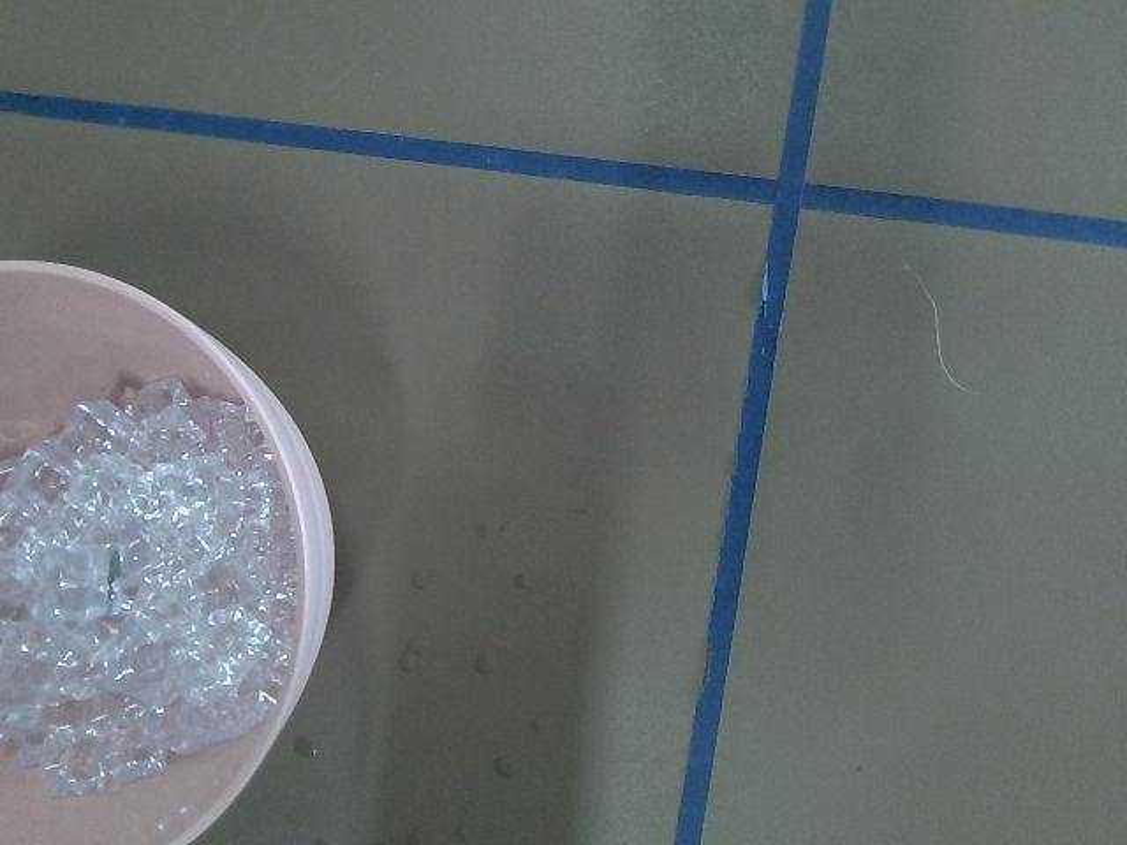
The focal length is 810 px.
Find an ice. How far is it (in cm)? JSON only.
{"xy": [150, 558], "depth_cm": 29.4}
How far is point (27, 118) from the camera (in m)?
0.36
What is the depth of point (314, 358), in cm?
34.5
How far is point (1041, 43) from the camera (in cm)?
31.8
